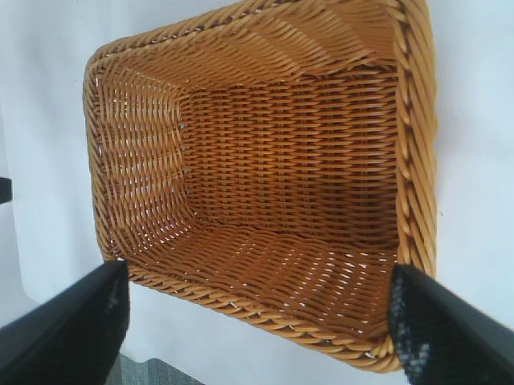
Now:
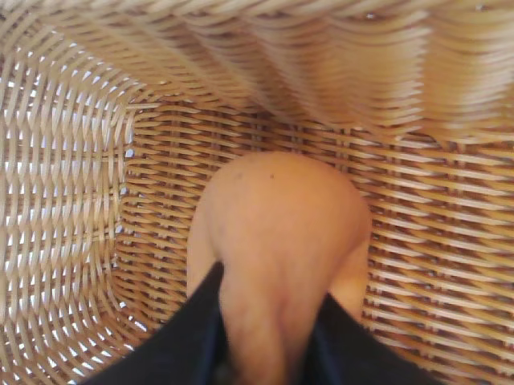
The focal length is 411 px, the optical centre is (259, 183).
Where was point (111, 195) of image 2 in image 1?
[176, 152]
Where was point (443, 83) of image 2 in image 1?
[284, 49]
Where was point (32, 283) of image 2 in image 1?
[145, 204]
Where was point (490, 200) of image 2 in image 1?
[344, 101]
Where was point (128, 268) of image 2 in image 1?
[193, 190]
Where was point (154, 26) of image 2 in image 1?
[164, 55]
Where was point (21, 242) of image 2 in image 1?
[135, 182]
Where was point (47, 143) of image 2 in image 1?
[138, 128]
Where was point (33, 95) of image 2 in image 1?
[126, 103]
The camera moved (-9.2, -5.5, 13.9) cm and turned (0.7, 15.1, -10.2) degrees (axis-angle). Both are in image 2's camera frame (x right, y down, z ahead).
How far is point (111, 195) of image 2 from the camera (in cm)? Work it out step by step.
In image 1: (176, 152)
Lens distortion: small
Corrected for the turn = (176, 152) rotated by (-0.7, -15.1, 10.2) degrees = (62, 129)
Shift in y = 129 - 195 = -66 px
Pixels from centre = 129 - 183 = -54 px
Depth = (focal length × move down - pixels from centre × move ahead) / shift = (411 × (-5.5) - (-54) × 13.9) / (-66) = (-2260.5 - (-750.6)) / (-66) = -1509.9 / (-66) = 22.9 cm
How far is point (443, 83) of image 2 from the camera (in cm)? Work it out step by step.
In image 1: (284, 49)
Lens distortion: small
Corrected for the turn = (284, 49) rotated by (-0.7, -15.1, 10.2) degrees = (199, 50)
Shift in x = 199 - 443 = -244 px
Pixels from centre = 199 - 259 = -60 px
Depth = (focal length × move right - pixels from centre × move ahead) / shift = (411 × (-9.2) - (-60) × 13.9) / (-244) = (-3781.2 - (-834)) / (-244) = -2947.2 / (-244) = 12.1 cm
